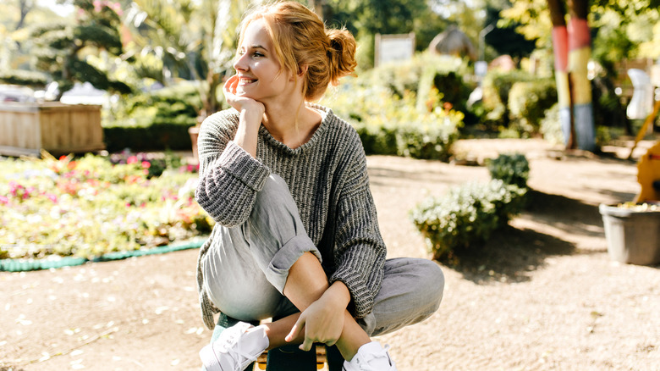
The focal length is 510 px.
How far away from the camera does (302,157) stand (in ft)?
6.63

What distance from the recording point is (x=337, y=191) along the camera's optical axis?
1995mm

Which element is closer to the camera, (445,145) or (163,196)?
(163,196)

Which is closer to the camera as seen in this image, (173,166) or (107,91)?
(173,166)

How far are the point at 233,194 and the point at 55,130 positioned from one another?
27.0 ft

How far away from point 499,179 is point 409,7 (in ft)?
95.9

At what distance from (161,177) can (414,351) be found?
482cm

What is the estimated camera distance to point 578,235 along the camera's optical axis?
5.04 metres

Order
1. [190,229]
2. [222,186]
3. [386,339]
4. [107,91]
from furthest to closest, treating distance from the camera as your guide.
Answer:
[107,91]
[190,229]
[386,339]
[222,186]

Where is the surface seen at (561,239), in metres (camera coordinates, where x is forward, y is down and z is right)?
(4.89, 0.51, 2.20)

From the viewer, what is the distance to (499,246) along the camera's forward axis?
14.9 ft

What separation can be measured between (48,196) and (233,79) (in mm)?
4214

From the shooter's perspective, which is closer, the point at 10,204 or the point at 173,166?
the point at 10,204

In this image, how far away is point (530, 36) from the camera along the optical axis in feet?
42.3

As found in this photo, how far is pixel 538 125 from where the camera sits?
40.1 feet

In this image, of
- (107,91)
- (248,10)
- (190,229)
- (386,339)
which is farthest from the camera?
(107,91)

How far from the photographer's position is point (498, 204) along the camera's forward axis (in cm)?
458

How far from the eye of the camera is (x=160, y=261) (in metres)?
3.96

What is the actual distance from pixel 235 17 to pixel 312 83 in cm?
660

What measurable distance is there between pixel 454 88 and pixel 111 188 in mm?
9512

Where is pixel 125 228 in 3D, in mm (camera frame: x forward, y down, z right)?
(4531, 377, -1804)

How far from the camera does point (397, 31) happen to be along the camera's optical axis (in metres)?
32.5

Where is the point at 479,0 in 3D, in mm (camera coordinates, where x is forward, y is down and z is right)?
(42125, -15176, 12259)
